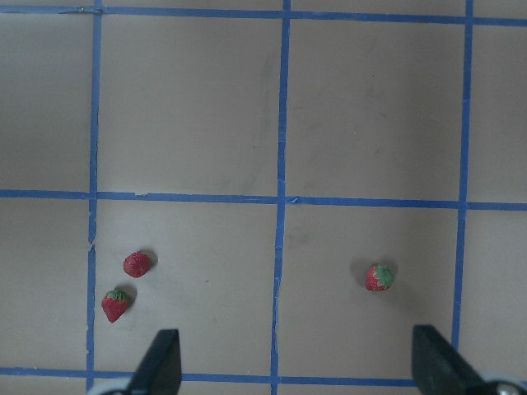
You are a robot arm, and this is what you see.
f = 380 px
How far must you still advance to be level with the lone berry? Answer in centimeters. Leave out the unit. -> 31.1
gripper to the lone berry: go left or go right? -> right
